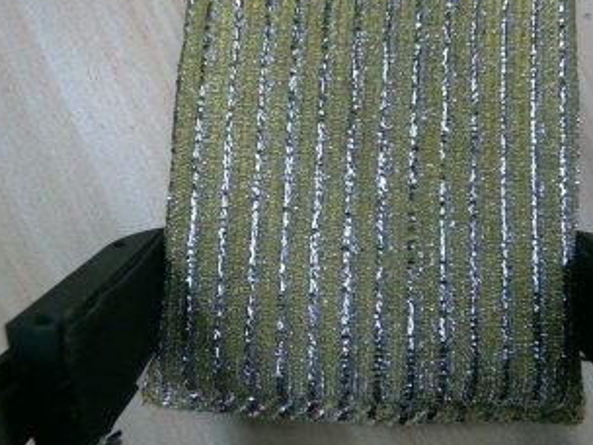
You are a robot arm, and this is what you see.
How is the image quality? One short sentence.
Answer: The image is somewhat grainy and low in resolution, with dim lighting.
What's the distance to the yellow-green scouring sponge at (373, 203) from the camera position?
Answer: Approx. 3.2 inches.
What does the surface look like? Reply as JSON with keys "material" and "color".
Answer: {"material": "wood or wood-look", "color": "light beige"}
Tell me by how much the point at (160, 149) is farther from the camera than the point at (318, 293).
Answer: Approx. 1.0 inches.
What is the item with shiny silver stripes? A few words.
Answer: A scouring sponge or pad
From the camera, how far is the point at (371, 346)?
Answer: Approx. 3.1 inches.
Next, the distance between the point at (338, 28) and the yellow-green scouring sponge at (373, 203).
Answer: Approx. 1.4 inches.
